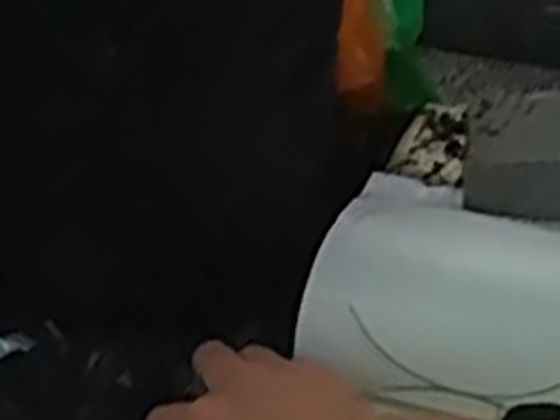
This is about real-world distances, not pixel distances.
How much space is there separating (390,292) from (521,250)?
8.9 centimetres

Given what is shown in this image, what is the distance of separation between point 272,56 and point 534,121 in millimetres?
229

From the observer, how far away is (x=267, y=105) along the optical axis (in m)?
0.619

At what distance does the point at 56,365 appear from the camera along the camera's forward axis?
635 mm

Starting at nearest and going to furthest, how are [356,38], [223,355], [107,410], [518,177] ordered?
[223,355] → [107,410] → [518,177] → [356,38]

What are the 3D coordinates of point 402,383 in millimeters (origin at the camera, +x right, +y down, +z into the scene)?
(64, 90, 636)

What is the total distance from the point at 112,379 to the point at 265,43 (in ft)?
0.639

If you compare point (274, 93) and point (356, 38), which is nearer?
point (274, 93)

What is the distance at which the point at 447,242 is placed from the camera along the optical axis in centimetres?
71.1

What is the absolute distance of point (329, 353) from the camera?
64.9 centimetres

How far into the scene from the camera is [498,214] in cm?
73.6

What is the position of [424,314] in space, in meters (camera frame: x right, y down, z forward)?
(0.078, 0.056, 0.662)

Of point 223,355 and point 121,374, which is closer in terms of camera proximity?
point 223,355

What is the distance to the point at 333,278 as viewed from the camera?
65.6 cm

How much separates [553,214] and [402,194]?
9.2 centimetres

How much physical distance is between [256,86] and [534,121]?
0.232m

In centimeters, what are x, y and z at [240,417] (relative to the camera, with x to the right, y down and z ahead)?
(-1.7, 8.9, 52.8)

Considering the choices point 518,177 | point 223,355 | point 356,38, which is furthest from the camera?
point 356,38

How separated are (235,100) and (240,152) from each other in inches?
1.15

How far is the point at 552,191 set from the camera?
0.728 m

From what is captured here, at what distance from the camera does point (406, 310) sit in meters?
0.659

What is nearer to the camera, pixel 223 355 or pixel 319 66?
pixel 223 355

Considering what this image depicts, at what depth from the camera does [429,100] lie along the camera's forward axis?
86.8 centimetres
